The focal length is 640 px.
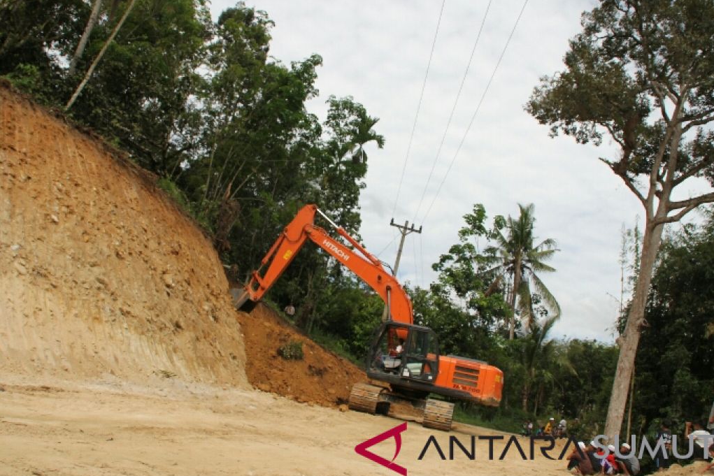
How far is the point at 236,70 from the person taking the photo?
2375cm

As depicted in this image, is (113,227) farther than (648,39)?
No

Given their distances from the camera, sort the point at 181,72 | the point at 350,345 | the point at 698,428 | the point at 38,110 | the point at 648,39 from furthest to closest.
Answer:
the point at 350,345 → the point at 181,72 → the point at 648,39 → the point at 38,110 → the point at 698,428

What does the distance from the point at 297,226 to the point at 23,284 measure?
24.2ft

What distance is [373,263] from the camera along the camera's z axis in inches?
658

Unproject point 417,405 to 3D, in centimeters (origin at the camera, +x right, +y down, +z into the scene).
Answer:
(153, 426, 1624)

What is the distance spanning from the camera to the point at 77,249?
504 inches

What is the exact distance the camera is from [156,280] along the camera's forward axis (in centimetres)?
1485

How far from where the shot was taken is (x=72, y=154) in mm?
14574

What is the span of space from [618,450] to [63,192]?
1180 cm

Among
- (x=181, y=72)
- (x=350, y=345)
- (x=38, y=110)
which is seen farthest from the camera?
(x=350, y=345)

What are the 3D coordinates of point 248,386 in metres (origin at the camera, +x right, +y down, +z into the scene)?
(-2.61, 3.58, 15.41)

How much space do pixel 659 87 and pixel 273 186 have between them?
1821 cm

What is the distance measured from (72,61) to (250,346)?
11.0 metres

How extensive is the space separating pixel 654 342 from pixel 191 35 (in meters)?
20.7

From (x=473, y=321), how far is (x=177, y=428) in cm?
2410

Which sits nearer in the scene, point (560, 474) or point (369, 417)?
point (560, 474)

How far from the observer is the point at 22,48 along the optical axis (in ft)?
64.8

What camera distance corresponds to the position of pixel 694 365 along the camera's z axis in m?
18.0

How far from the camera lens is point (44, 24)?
20182mm

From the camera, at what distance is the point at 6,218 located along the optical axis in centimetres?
1156

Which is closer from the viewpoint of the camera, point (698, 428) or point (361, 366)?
point (698, 428)

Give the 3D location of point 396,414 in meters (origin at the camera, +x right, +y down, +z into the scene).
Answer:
(1.05, 4.62, 16.80)
